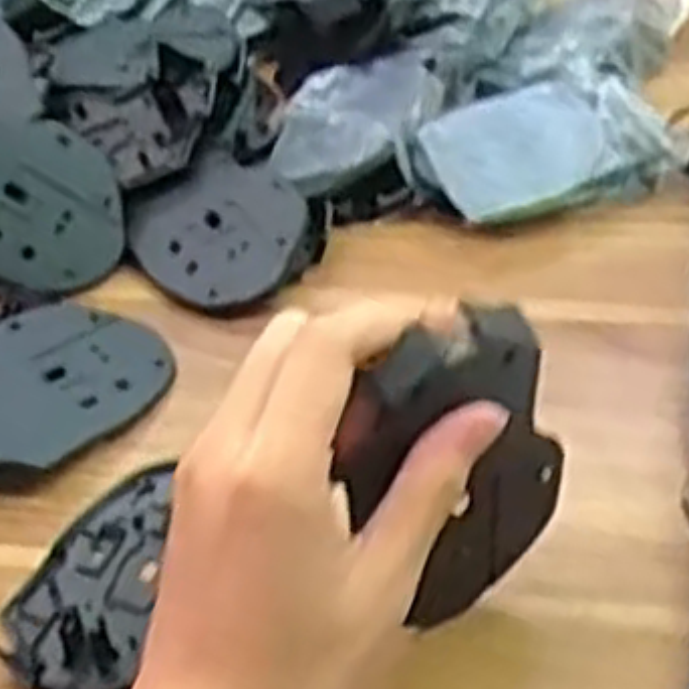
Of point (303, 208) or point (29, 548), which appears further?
point (303, 208)

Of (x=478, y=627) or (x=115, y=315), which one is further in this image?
(x=115, y=315)

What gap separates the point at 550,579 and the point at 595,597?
16 mm

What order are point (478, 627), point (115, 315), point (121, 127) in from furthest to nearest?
1. point (121, 127)
2. point (115, 315)
3. point (478, 627)

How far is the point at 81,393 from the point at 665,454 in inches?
9.01

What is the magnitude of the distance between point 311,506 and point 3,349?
0.813ft

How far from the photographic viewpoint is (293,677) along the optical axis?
352 mm

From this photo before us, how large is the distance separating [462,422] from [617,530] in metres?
0.117

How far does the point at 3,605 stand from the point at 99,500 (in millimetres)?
60

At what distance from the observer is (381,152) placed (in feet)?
2.083

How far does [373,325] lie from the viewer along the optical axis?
1.216 ft

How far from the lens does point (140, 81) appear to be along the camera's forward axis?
2.273 ft

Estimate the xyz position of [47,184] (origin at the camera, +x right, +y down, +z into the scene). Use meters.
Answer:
(-0.138, -0.074, 0.627)

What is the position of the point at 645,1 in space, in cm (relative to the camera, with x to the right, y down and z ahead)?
(16.3, -18.6, 76.8)

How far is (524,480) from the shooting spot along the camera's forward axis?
427 millimetres

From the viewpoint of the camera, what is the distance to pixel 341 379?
14.37 inches

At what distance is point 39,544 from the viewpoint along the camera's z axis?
1.611 feet

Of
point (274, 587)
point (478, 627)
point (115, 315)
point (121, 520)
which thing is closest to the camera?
point (274, 587)

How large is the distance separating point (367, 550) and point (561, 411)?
0.533 ft

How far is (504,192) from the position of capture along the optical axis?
62.0cm

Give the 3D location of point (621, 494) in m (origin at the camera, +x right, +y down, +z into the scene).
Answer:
(0.098, 0.053, 0.482)

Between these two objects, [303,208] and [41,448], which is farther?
[303,208]

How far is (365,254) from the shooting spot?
62.5 cm
